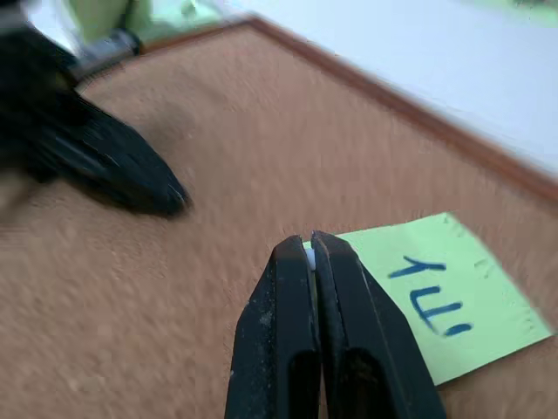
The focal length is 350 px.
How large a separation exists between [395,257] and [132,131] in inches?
5.00

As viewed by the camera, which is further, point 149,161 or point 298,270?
point 149,161

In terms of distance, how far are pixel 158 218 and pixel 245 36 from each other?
0.684 ft

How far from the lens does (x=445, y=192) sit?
15.6cm

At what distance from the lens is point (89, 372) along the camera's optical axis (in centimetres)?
10.8

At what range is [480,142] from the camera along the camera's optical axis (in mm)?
177

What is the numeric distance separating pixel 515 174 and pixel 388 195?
64 millimetres

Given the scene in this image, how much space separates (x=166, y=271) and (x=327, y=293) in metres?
0.078

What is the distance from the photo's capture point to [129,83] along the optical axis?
0.789 feet

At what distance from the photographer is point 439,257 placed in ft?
0.433

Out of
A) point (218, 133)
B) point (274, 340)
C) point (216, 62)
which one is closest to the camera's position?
point (274, 340)

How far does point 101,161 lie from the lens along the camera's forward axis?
0.470ft

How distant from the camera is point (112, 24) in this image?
1.000 ft

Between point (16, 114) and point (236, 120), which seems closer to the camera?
point (16, 114)

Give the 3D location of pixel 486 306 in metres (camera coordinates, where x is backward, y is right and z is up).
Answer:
(-0.118, 0.073, -0.034)

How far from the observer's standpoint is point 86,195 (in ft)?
0.532

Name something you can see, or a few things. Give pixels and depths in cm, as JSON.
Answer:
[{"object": "green note", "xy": [435, 292], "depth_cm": 12.2}]

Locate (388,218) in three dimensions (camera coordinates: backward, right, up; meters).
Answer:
(-0.146, 0.048, -0.004)
